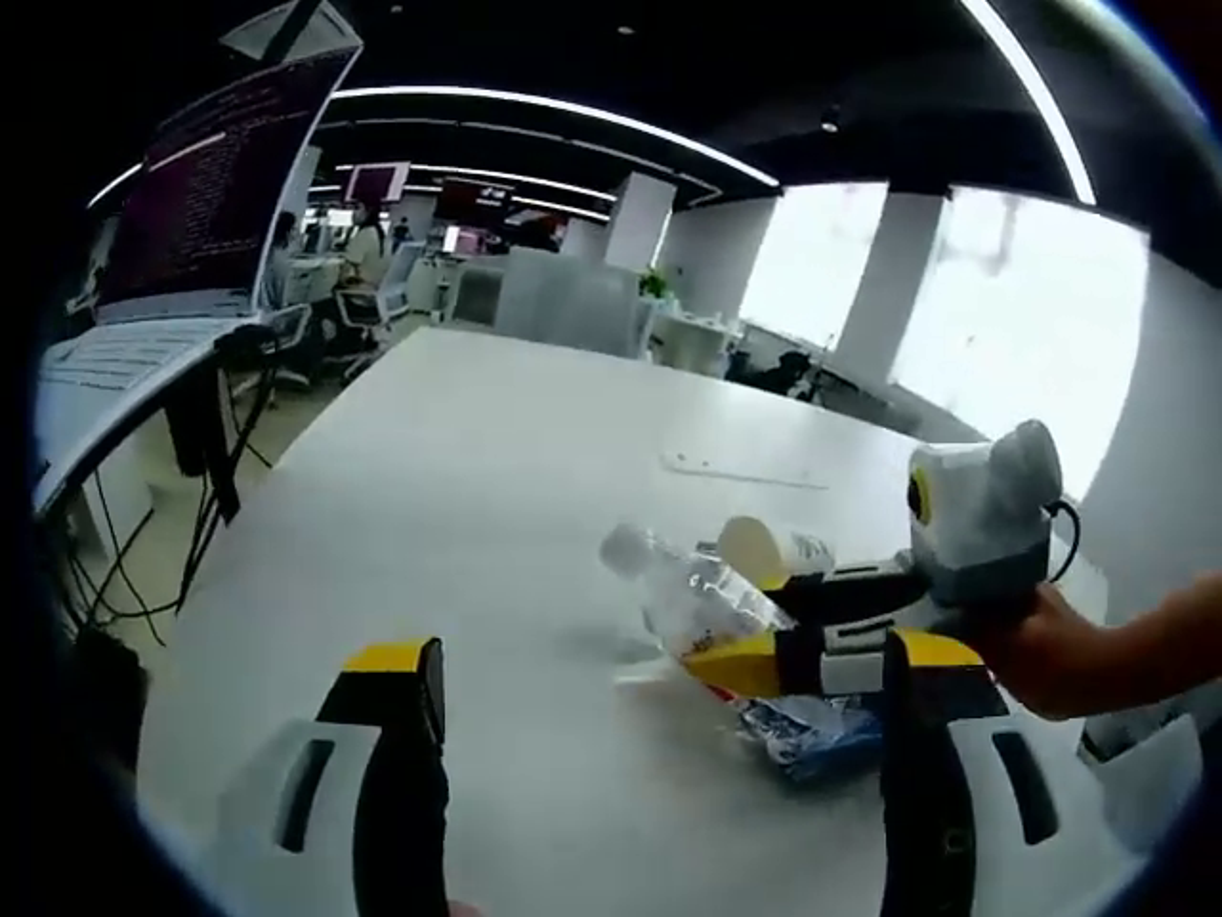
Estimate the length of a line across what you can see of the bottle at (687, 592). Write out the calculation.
True span ~ 5.4 cm
Opposite edges: (650, 630), (720, 560)
Span in pixels = sqrt((720 - 650)**2 + (630 - 560)**2) = 99 px
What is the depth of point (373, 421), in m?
0.387
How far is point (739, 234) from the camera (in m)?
4.394
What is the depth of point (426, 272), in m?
2.500
